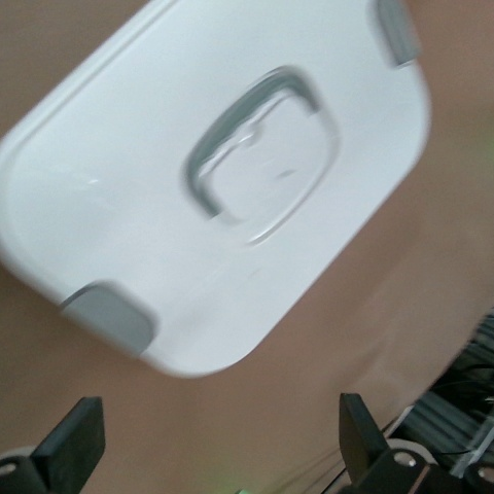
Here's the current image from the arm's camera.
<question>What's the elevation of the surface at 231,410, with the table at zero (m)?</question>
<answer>0.000</answer>
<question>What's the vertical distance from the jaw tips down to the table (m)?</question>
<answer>0.284</answer>
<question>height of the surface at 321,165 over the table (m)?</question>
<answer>0.142</answer>
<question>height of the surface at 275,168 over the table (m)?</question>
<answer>0.146</answer>
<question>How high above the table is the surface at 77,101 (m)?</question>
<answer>0.151</answer>
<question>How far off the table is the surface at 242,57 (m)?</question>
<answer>0.144</answer>
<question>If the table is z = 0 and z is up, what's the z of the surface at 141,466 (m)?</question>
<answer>0.000</answer>
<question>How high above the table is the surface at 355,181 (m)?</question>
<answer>0.140</answer>
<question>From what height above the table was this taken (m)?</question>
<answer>0.405</answer>
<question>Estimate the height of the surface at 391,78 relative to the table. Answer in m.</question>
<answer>0.132</answer>
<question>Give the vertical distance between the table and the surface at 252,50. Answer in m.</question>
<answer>0.143</answer>
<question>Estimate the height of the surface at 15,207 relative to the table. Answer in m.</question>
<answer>0.151</answer>
